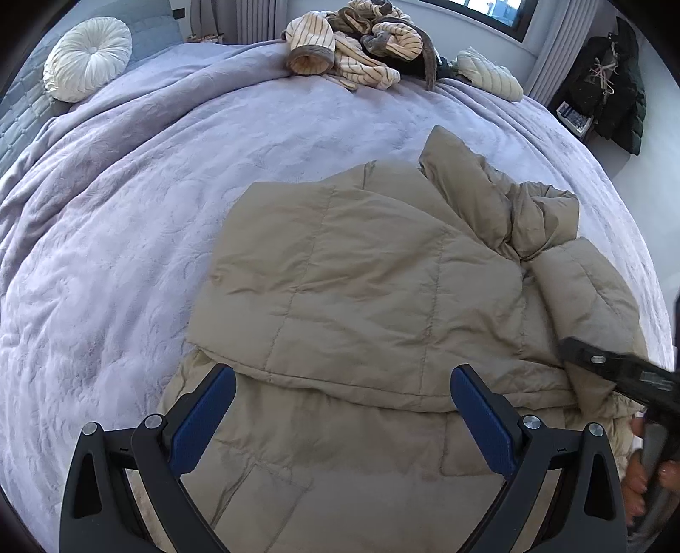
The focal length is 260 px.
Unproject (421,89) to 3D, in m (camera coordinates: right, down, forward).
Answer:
(0.197, -0.493, 0.492)

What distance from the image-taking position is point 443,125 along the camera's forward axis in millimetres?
404

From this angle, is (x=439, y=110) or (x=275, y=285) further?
(x=439, y=110)

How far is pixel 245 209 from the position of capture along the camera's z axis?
0.210 m

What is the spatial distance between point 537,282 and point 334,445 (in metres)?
0.240

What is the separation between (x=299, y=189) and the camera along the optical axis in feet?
0.699

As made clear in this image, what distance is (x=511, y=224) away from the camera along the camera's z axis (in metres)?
0.236

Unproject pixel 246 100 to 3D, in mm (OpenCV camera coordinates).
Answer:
(-189, -370, 392)

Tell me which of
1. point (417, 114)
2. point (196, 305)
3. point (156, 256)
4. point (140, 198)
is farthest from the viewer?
point (417, 114)

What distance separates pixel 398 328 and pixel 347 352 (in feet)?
0.122

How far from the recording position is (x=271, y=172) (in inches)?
11.36

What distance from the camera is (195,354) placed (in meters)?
0.168

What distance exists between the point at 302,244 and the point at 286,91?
450 millimetres

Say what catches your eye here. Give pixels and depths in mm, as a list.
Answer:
- collar (480, 191): 225 mm
- lavender bedspread (127, 204): 256 mm
- tan puffer jacket (366, 272): 185 mm

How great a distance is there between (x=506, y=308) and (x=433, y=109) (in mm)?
482

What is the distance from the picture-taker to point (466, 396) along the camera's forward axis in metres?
0.087

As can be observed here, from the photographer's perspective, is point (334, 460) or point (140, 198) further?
point (140, 198)

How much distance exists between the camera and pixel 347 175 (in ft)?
0.759
